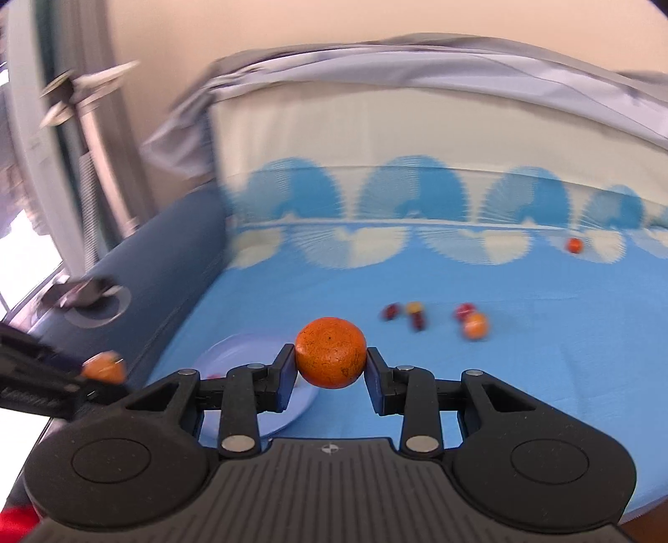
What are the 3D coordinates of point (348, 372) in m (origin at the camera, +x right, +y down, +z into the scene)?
(0.007, 0.039, 0.128)

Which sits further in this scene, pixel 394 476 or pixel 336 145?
pixel 336 145

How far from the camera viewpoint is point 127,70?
55.5cm

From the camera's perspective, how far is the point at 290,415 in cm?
36.9

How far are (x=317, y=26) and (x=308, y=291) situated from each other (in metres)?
0.710

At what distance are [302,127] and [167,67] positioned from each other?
60.8 centimetres

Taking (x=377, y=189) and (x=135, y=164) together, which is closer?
(x=377, y=189)

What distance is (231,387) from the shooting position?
83mm

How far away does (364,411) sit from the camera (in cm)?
37.3

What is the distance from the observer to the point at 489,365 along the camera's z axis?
0.393 meters

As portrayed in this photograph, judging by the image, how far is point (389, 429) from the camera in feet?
1.133

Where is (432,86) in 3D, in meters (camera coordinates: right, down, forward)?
(0.226, -0.437, 0.577)

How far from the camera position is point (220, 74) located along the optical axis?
0.664 m

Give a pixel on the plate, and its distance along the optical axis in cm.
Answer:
[234, 354], 47.2 cm

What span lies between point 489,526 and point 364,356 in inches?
3.98

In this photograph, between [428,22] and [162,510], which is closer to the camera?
[162,510]

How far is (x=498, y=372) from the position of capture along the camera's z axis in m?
0.378

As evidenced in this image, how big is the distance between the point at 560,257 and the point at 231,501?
731 millimetres
